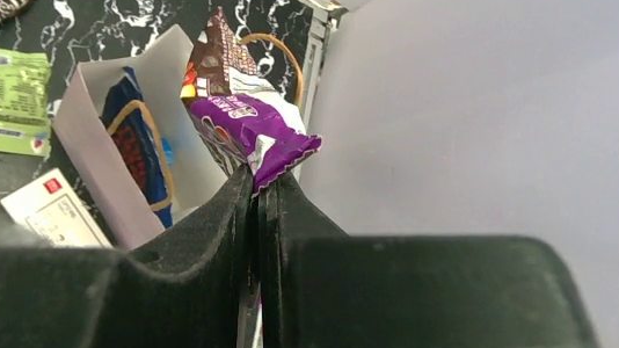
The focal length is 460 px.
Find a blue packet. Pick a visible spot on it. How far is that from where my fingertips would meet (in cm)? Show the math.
Where the fingertips would meet: pixel (260, 169), depth ≈ 14.9 cm
Blue packet: pixel (146, 153), depth ≈ 32.9 cm
Forward = object depth - fingertip depth = 32.9 - 14.9 = 18.0 cm
Right of the fingertips ≈ -9.2 cm
Down from the fingertips ≈ 0.9 cm
Straight-line distance = √(forward² + right² + down²) = √(18.0² + (-9.2)² + 0.9²) = 20.2 cm
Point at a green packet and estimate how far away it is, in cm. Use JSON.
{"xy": [4, 118], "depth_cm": 43.2}
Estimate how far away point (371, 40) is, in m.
0.665
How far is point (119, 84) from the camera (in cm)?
34.0
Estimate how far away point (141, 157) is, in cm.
33.0
